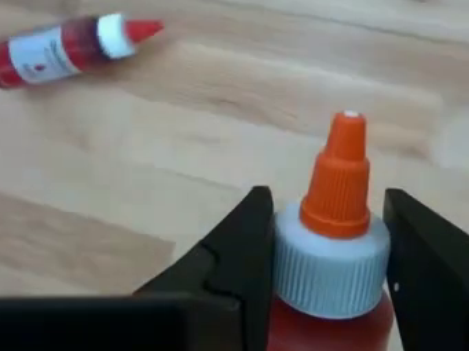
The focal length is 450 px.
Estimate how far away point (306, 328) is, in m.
0.090
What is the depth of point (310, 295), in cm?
8.7
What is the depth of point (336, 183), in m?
0.089
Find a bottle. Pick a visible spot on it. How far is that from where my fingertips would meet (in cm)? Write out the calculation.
Where the fingertips would meet: at (330, 207), depth ≈ 10.9 cm
Bottle: at (46, 54), depth ≈ 28.0 cm
Forward = object depth - fingertip depth = 28.0 - 10.9 = 17.1 cm
Right of the fingertips ≈ -16.2 cm
Down from the fingertips ≈ -6.7 cm
Straight-line distance = √(forward² + right² + down²) = √(17.1² + (-16.2)² + (-6.7)²) = 24.5 cm
